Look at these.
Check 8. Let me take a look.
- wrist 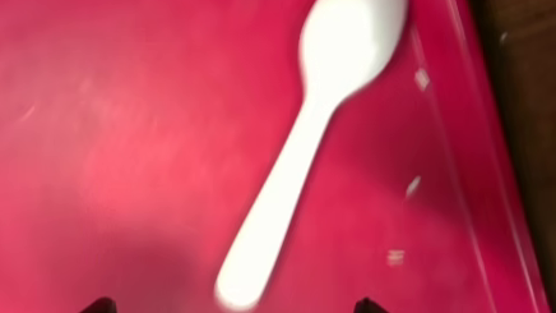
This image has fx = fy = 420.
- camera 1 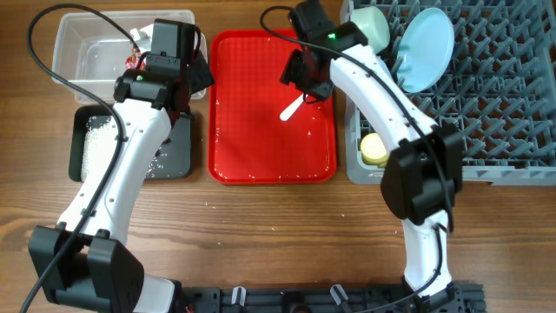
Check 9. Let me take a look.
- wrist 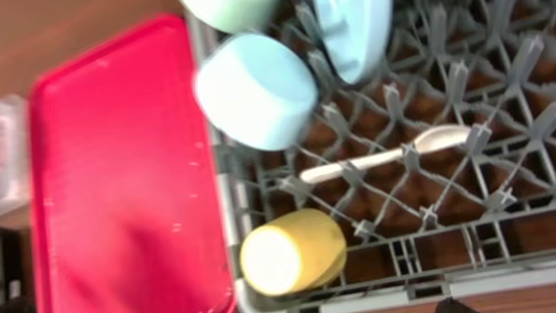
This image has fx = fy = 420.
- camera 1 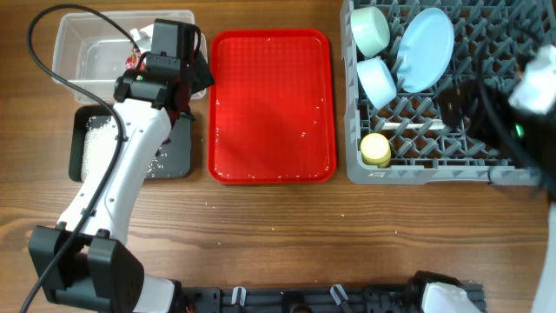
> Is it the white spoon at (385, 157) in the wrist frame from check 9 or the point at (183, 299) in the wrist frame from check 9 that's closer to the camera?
white spoon at (385, 157) in the wrist frame from check 9
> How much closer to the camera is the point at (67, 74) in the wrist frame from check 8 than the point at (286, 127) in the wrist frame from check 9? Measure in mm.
192
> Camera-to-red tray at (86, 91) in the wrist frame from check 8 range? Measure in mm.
188
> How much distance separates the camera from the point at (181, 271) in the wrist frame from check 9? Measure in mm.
479
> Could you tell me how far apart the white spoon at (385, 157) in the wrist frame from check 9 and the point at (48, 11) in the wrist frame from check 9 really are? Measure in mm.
559
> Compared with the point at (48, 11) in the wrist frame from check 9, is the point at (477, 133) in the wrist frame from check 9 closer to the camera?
Yes
